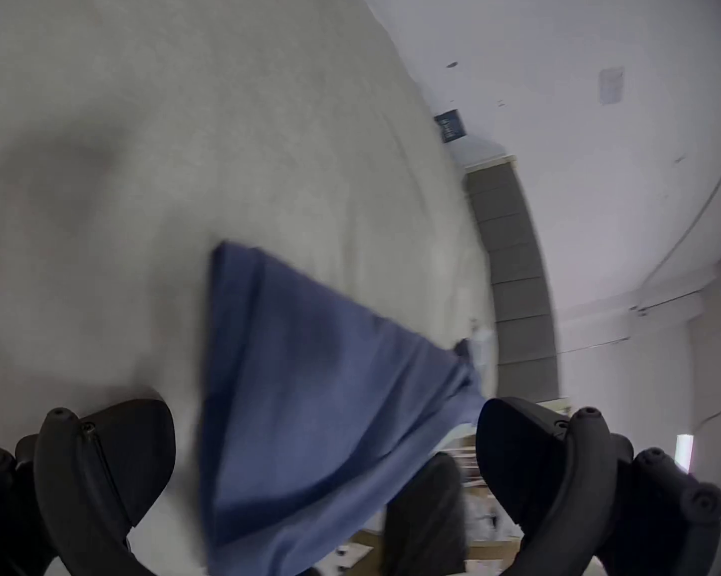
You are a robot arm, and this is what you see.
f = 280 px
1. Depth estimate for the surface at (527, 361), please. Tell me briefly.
Approximately 40 inches.
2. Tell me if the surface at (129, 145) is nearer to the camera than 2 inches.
no
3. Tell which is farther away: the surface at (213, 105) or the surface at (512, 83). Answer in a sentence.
The farther one is the surface at (512, 83).
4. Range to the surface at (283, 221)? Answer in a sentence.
It's about 6 inches away.
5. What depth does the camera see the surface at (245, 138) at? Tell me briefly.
5 inches, roughly.
